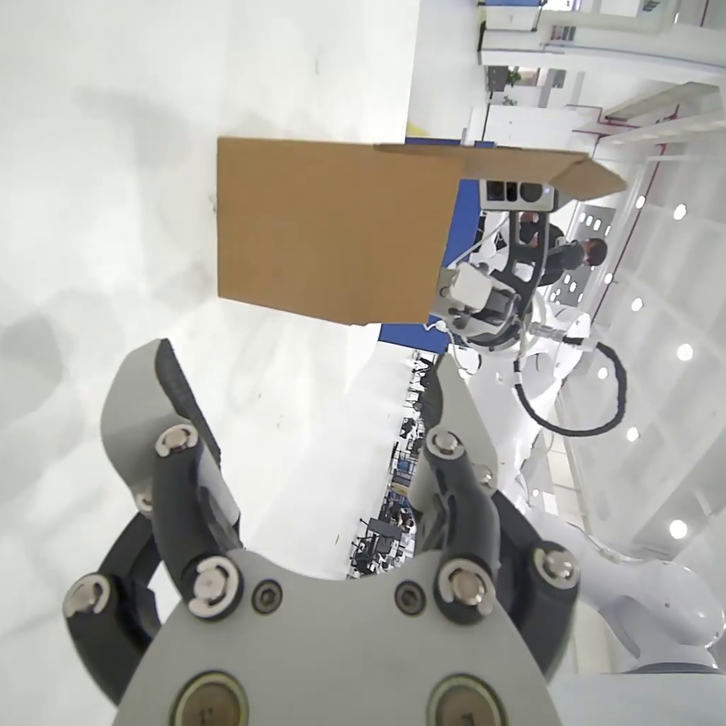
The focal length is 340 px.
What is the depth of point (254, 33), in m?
0.17
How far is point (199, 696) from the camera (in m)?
0.05
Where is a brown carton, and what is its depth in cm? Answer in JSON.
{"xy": [329, 230], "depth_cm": 15.9}
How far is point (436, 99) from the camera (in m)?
3.62
